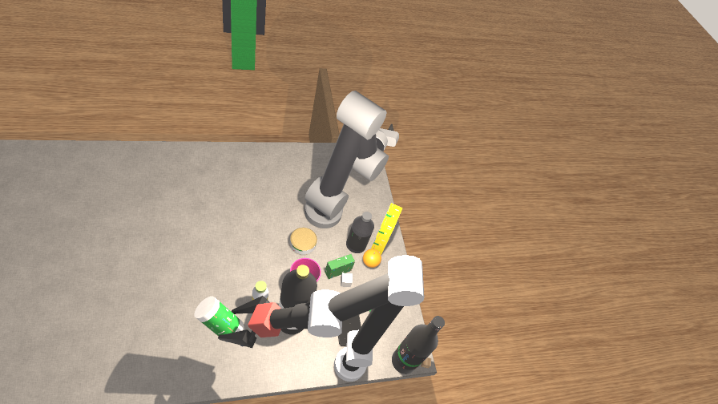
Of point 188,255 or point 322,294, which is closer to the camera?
point 322,294

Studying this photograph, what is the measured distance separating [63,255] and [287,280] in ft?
2.27

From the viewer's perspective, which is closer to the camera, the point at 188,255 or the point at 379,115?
the point at 379,115

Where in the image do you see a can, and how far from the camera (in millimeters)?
(303, 240), 1492 millimeters

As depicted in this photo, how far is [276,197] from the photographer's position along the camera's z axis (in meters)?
1.61

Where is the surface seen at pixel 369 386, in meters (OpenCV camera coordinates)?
(0.049, 0.842, 2.158)

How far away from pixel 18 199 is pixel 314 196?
883mm

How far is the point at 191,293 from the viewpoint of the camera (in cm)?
135.8

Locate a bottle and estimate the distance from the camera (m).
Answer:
(360, 233), 1.450 m

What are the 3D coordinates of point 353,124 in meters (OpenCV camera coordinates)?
(-0.014, -0.214, 1.308)

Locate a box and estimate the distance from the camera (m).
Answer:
(339, 266), 1.430 m

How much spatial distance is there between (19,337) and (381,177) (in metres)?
1.18

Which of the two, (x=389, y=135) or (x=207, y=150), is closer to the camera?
(x=389, y=135)

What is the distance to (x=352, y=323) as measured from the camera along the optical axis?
139.4 centimetres

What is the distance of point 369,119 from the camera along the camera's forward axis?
1282 millimetres

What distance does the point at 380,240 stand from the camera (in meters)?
1.49

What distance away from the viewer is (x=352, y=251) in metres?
1.54

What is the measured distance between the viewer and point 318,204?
1505 mm

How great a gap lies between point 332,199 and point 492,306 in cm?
142.9

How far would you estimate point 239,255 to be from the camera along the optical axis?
1458 mm
